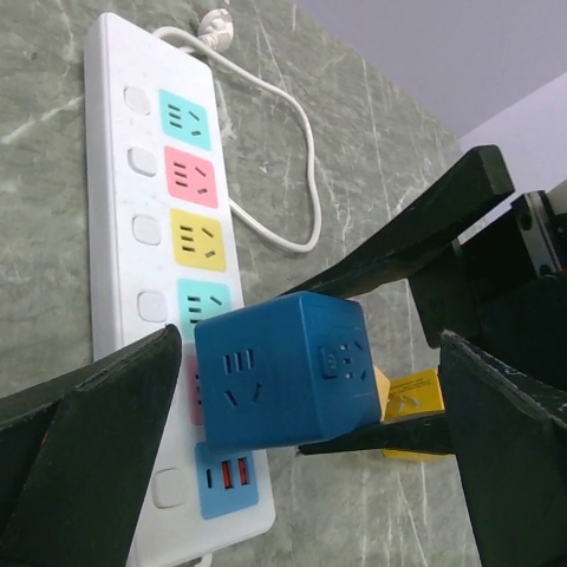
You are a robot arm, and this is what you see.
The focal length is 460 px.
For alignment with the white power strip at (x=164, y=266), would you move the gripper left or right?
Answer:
left
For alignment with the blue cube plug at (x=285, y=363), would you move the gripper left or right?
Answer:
left
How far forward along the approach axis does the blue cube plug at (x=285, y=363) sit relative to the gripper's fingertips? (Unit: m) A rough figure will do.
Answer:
0.01
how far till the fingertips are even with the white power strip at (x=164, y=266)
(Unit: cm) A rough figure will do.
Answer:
8
